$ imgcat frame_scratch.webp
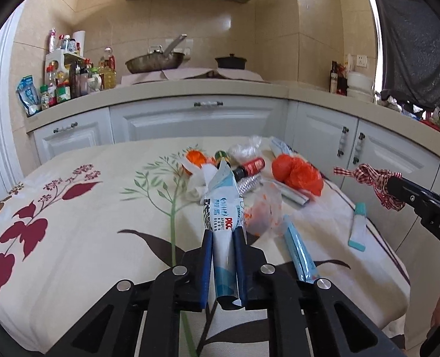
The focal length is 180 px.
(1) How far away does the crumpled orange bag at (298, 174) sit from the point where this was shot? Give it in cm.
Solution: 24.4
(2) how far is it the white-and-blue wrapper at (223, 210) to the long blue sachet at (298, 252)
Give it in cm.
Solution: 8.1
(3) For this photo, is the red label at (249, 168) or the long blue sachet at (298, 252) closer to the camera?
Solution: long blue sachet
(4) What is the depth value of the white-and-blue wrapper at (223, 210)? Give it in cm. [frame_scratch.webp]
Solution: 13.5
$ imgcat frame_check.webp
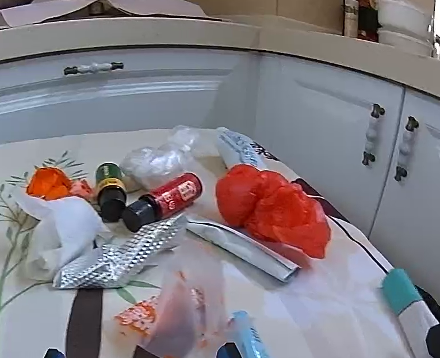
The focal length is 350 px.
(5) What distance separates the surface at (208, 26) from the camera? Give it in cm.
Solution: 73.5
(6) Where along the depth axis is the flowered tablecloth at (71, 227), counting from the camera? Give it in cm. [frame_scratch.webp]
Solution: 17.0
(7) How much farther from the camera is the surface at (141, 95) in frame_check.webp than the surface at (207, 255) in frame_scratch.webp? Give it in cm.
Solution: 63.7
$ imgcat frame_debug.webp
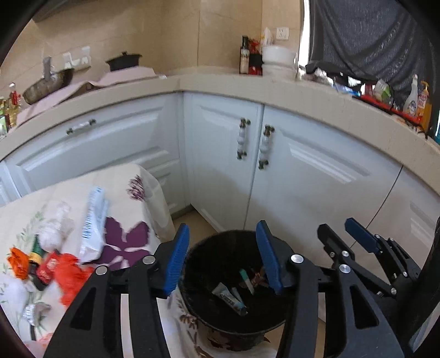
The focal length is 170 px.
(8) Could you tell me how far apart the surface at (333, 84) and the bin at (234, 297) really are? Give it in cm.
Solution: 91.9
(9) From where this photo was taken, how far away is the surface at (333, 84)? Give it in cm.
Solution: 55.2
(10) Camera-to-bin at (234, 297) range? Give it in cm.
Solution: 36.4
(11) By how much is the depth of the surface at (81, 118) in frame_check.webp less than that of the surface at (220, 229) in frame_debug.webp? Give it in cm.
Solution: 13.2
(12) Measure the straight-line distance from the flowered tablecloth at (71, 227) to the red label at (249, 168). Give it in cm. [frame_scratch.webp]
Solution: 27.2
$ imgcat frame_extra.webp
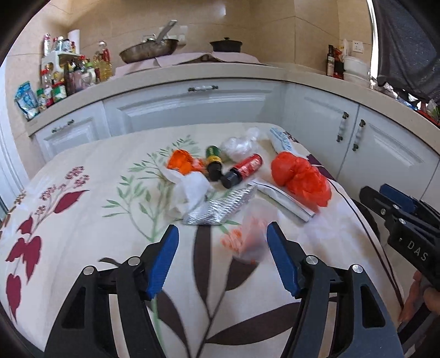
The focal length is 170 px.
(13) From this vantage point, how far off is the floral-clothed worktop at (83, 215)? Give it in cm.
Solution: 17.4
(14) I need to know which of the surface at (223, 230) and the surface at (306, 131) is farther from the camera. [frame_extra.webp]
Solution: surface at (306, 131)
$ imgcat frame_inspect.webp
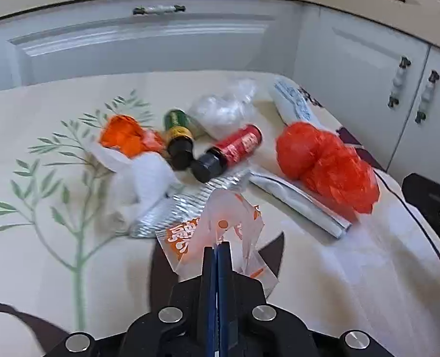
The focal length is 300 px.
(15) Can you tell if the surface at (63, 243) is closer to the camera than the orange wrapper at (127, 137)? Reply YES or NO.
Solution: YES
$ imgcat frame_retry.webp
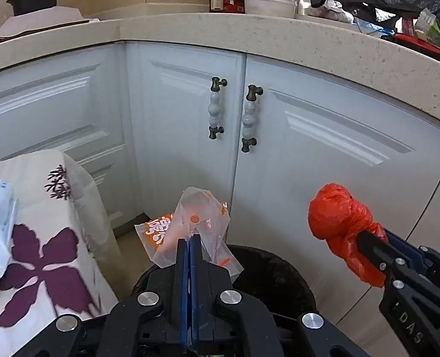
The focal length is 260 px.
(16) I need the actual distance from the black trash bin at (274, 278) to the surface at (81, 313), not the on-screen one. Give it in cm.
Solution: 33.4
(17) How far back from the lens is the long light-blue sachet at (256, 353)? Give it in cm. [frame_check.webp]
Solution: 13.4
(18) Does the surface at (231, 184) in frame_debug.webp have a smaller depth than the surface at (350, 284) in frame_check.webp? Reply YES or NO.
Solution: NO
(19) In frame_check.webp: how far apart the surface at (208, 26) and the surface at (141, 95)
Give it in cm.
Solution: 21.7
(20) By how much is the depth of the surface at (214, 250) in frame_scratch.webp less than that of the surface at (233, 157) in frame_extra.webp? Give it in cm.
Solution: 14.7
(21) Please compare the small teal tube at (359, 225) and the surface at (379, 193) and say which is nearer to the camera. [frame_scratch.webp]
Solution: surface at (379, 193)
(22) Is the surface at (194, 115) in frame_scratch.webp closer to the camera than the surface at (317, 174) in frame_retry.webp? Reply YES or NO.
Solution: NO
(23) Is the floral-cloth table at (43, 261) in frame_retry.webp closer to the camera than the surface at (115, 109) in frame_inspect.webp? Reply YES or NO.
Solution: YES
